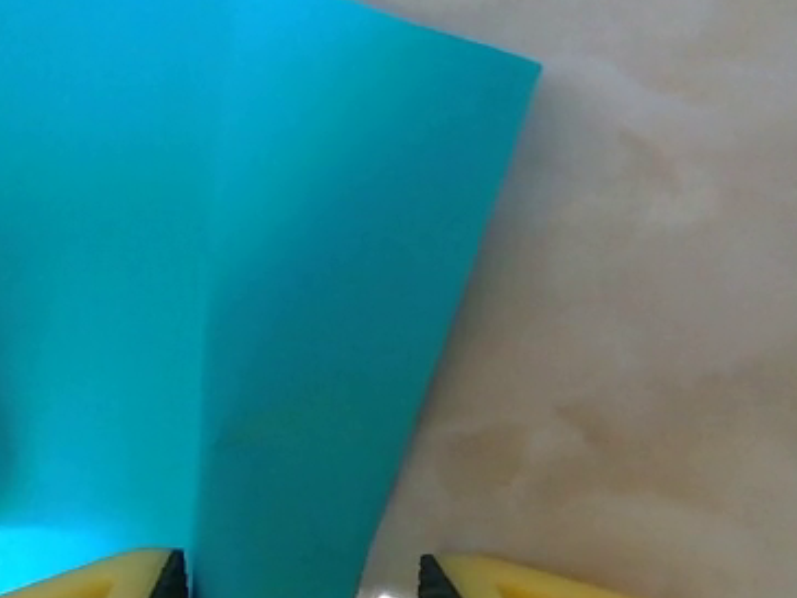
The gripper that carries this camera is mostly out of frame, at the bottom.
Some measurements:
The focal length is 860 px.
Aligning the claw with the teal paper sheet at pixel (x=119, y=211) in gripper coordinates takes 2.2 cm left and 3.4 cm up.
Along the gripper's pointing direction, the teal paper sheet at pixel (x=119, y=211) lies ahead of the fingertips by 2.4 cm.
